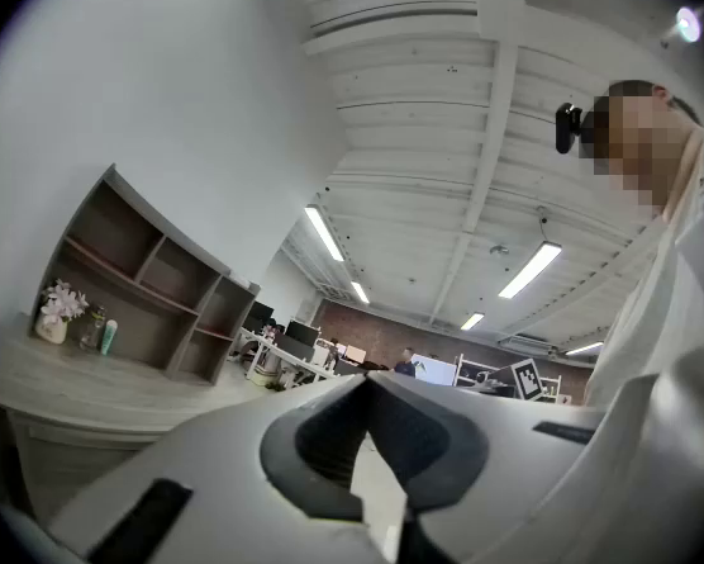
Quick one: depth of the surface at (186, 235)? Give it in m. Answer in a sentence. That's 0.70 m.
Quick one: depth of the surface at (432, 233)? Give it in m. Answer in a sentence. Its depth is about 2.32 m.
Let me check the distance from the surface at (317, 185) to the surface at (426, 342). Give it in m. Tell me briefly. Somewhere around 5.06 m.
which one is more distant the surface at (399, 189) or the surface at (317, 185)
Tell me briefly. Probably the surface at (399, 189).
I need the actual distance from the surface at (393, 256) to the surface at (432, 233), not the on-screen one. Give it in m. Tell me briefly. Roughly 0.96 m.
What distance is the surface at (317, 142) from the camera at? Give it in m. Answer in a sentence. I'd estimate 1.26 m.
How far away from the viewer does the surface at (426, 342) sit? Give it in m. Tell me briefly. Depth: 5.11 m.
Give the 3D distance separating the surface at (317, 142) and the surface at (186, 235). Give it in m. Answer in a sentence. I'd say 1.13 m.
